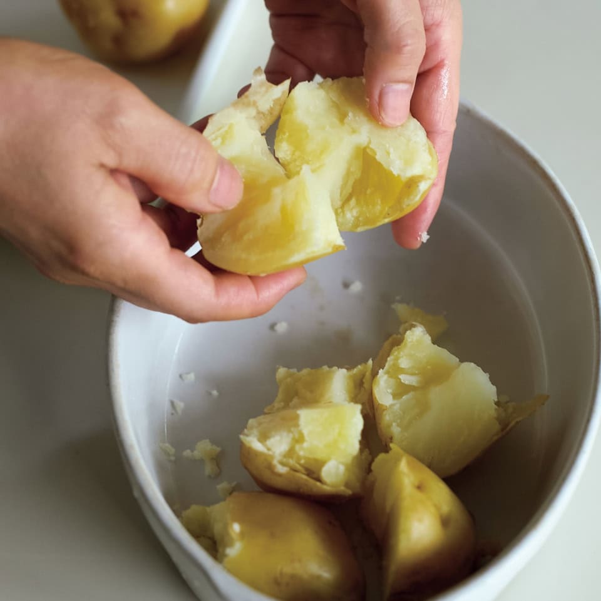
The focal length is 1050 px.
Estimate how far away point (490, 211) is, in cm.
49.1
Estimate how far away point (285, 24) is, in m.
0.514
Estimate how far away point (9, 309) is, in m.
0.477
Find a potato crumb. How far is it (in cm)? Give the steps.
Location: (205, 456)
Edges: (196, 443), (220, 473)
Apparent span = sqrt((220 - 196)^2 + (473 - 443)^2) = 38 px
Real span: about 1.5 cm
Depth = focal length * real span / apparent span = 1050 * 1.5 / 38 = 41.4 cm
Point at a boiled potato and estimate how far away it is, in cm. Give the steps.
Location: (310, 173)
Edges: (200, 224), (419, 124)
Apparent span = sqrt((419 - 200)^2 + (224 - 124)^2) = 241 px
Real span: about 9.3 cm
Depth = focal length * real span / apparent span = 1050 * 9.3 / 241 = 40.5 cm
